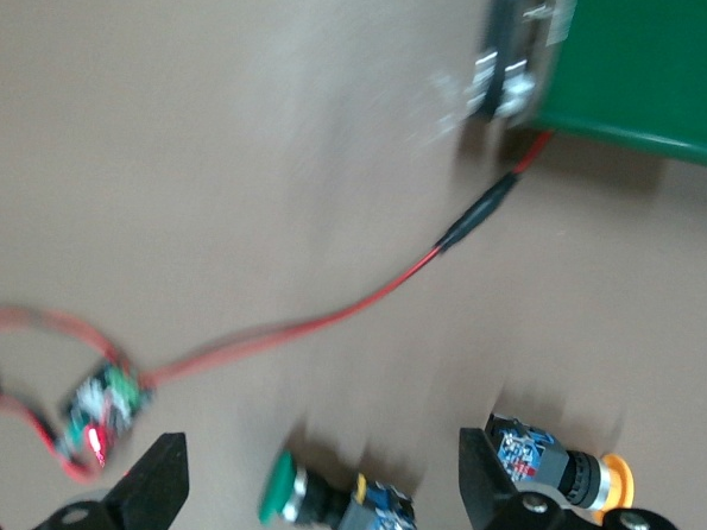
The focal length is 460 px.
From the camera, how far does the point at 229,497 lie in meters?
0.281

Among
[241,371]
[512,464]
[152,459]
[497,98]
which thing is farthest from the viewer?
[241,371]

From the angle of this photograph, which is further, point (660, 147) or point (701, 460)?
point (701, 460)

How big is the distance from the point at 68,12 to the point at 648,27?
0.292 m

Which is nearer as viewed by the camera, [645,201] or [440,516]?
[645,201]

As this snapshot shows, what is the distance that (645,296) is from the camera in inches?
10.41

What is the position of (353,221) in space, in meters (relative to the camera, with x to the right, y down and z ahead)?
(0.000, -0.025, 0.264)

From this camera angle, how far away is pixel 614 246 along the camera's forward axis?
262 millimetres

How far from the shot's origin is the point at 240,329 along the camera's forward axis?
27.1 centimetres

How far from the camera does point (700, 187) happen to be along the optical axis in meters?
0.258

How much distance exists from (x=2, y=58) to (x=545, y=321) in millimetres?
344

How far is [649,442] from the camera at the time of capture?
273mm

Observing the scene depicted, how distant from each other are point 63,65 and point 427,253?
0.759 ft

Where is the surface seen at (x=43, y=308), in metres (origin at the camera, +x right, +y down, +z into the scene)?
(-0.184, 0.026, 0.271)

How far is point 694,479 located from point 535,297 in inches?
5.90

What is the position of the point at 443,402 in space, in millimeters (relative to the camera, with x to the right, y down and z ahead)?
(54, 82, 273)

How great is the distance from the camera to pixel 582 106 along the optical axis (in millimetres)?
192

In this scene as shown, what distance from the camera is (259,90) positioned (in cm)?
25.8

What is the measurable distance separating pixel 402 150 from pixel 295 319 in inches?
4.51

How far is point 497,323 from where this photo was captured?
268mm

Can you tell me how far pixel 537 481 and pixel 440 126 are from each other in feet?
0.666

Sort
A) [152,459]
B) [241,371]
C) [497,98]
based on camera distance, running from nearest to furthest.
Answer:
[152,459] → [497,98] → [241,371]
